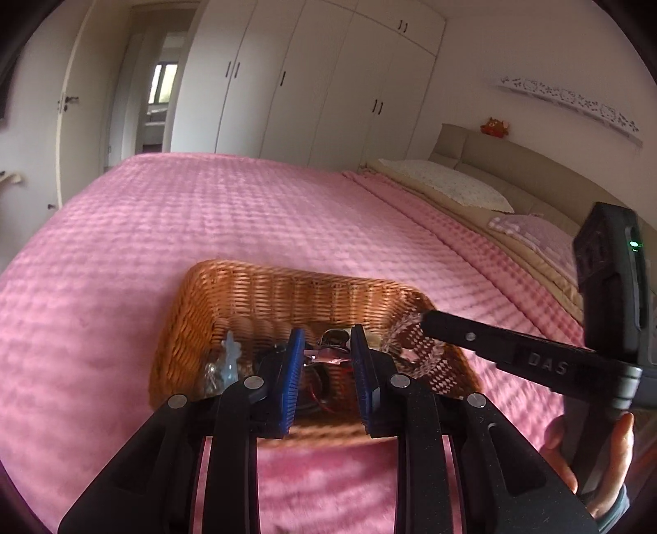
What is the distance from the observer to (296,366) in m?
0.096

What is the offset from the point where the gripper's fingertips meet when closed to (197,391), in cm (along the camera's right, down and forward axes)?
(-10.5, 6.2, 3.7)

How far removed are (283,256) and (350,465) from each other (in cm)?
33.0

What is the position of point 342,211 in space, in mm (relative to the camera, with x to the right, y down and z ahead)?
(40, -177, 727)

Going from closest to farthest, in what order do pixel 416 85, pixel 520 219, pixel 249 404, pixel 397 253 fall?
pixel 249 404 → pixel 397 253 → pixel 520 219 → pixel 416 85

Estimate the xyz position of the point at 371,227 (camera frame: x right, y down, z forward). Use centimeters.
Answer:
(11.6, -11.9, 67.3)

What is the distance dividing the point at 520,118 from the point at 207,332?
6.768 ft

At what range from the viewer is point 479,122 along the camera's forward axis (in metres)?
1.452

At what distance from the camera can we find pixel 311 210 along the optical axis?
0.650m

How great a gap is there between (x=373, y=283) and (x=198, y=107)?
1.844 meters

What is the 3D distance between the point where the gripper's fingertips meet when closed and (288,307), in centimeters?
16.4

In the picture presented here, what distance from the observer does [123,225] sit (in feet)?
1.164

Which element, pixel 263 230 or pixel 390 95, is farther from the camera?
pixel 390 95

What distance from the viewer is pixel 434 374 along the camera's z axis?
0.823 feet

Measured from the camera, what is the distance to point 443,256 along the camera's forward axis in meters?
0.660

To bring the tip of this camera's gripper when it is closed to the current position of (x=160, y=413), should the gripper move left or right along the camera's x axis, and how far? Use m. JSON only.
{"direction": "left", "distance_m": 0.054}

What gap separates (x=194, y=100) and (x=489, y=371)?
205.9 centimetres

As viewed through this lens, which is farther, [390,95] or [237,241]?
[390,95]

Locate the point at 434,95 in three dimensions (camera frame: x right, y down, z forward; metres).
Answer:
(0.998, -1.660, 1.797)

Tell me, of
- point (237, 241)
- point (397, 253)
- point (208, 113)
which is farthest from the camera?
point (208, 113)

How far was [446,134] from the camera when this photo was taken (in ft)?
5.058

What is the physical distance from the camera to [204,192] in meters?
0.578

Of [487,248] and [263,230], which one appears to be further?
[487,248]

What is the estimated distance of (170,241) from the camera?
0.359 m

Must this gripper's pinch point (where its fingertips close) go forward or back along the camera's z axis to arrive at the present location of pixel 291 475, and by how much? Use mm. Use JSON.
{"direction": "forward", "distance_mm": 20}

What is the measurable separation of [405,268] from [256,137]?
5.519ft

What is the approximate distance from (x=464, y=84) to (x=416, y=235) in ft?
6.156
